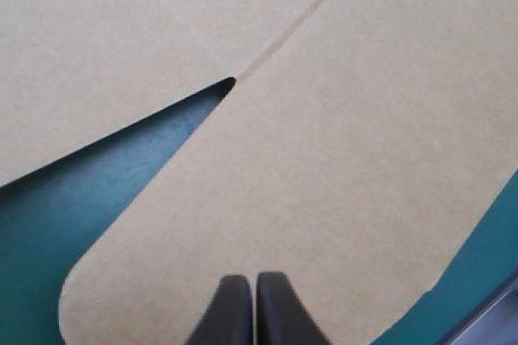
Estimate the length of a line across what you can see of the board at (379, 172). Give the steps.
Real size ≈ 9.9 cm
Edges: (263, 66), (460, 245)
Size in the image = √((460 − 263)² + (245 − 66)²) = 266 px
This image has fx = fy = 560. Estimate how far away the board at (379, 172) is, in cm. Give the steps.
Depth = focal length × real size / size in the image = 560 × 9.9 / 266 = 20.8 cm
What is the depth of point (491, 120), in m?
0.221
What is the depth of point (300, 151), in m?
0.203
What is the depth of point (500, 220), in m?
0.218
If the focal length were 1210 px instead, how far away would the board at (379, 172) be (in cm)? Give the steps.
Depth = focal length × real size / size in the image = 1210 × 9.9 / 266 = 45.0 cm
